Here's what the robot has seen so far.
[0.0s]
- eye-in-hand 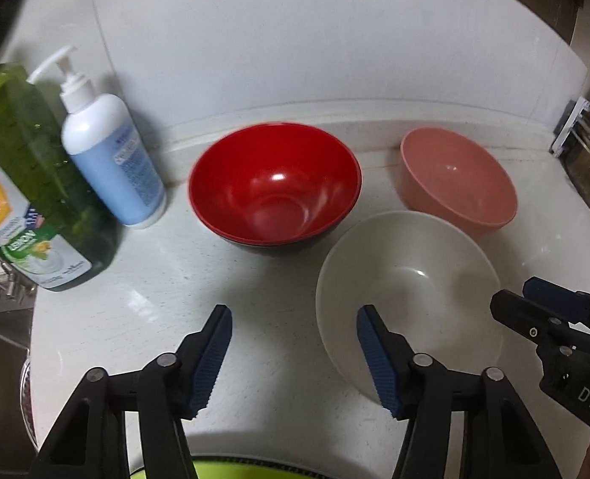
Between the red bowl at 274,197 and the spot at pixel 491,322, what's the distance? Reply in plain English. It's about 19.8 cm.
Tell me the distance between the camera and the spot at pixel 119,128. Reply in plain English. 14.6 cm or so.
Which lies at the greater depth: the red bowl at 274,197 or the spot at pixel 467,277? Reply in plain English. The red bowl at 274,197 is further.
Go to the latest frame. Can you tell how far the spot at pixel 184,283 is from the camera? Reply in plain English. Somewhere near 19.8 cm.
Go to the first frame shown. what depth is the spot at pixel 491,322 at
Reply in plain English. It's about 13.2 cm away.
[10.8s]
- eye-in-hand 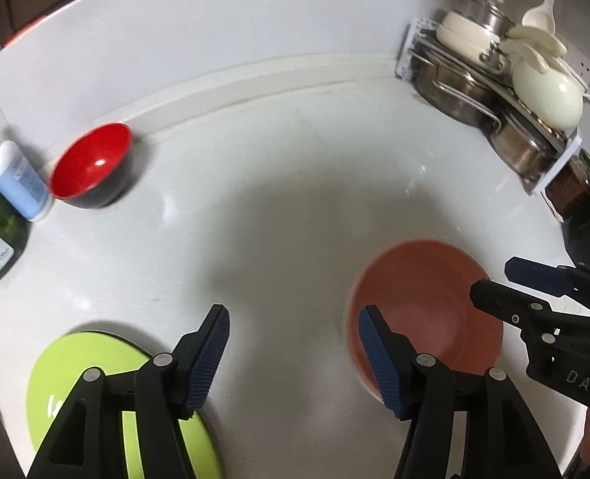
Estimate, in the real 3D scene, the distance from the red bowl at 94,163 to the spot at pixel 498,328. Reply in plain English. About 46.7 cm apart.
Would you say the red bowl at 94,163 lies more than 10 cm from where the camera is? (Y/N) Y.
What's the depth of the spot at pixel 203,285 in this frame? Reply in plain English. The camera is 22.6 cm from the spot at pixel 203,285.
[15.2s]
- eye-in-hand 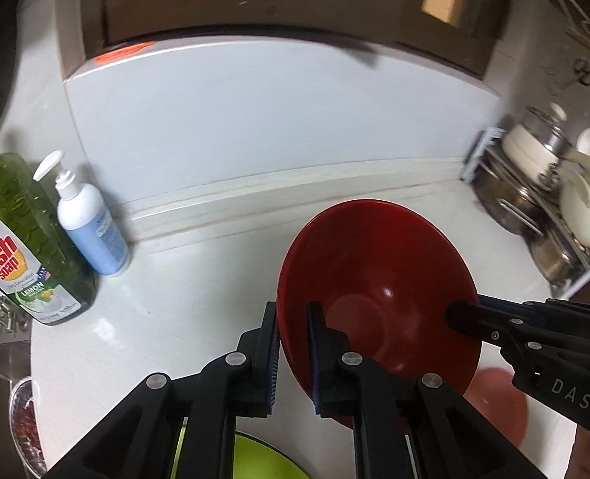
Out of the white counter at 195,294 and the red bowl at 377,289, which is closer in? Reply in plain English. The red bowl is closest.
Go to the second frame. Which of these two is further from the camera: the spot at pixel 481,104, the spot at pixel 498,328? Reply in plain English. The spot at pixel 481,104 is more distant.
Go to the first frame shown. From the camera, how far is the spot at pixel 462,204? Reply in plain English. The camera is 22.7 cm from the spot at pixel 462,204.
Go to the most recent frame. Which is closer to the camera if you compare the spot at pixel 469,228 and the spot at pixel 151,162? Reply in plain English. The spot at pixel 151,162 is closest.
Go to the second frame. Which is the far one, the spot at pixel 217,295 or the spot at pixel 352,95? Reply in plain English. The spot at pixel 352,95 is further away.
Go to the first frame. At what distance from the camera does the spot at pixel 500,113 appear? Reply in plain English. Approximately 26.8 cm.
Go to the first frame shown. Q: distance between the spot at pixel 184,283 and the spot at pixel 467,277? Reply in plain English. Approximately 21.9 cm.
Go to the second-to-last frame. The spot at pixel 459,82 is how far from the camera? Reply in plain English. 35.8 cm.
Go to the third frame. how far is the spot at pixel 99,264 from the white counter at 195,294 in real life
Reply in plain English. Approximately 13.2 cm.
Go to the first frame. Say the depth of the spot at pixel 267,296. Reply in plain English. The spot at pixel 267,296 sits about 19.3 cm away.
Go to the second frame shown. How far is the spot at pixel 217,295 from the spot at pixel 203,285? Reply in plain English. Close to 1.6 cm.
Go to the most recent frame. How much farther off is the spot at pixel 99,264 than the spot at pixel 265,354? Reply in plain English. 17.2 cm.
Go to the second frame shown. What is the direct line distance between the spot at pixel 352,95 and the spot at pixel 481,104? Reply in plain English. Looks like 26.6 cm.
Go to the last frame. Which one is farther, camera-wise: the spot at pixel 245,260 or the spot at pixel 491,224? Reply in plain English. Looks like the spot at pixel 491,224.
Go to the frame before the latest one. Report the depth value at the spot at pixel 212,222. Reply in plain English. Depth: 26.0 cm.
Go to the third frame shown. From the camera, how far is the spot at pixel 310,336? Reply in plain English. Roughly 9.9 cm.
